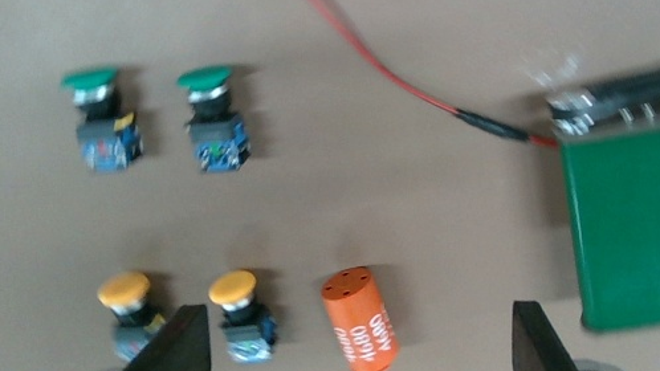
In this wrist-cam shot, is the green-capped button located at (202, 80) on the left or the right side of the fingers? Left.
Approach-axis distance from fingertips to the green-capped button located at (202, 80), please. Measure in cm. About 21.8 centimetres.
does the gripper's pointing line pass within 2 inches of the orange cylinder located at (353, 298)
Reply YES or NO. NO.
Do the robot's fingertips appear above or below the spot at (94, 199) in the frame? Below.
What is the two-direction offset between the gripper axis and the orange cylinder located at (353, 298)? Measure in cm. Left 2.5 centimetres, down 10.3 centimetres.
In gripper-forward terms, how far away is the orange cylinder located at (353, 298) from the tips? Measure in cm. About 24.0 centimetres.
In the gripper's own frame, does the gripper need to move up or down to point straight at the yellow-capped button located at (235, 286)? Down.
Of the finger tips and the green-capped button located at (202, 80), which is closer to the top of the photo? The green-capped button located at (202, 80).
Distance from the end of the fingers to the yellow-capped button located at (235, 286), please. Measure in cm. About 31.2 centimetres.
